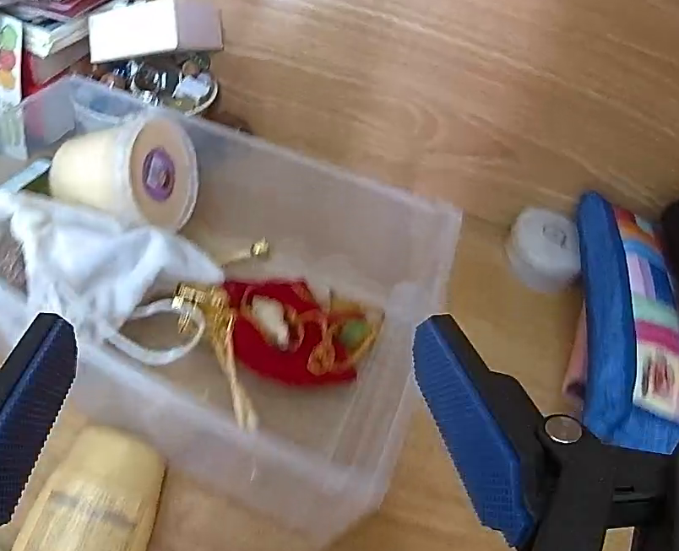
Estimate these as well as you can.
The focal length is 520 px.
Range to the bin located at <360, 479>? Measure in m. Maybe 0.158 metres.
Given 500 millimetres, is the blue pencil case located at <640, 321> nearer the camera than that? Yes
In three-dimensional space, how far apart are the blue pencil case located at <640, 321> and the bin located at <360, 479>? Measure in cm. Around 19.8 centimetres.
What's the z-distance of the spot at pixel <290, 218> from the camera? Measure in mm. The depth is 298 millimetres.
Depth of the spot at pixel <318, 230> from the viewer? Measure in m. Around 0.298 metres.
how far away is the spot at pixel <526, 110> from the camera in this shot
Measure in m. 0.343 metres from the camera.
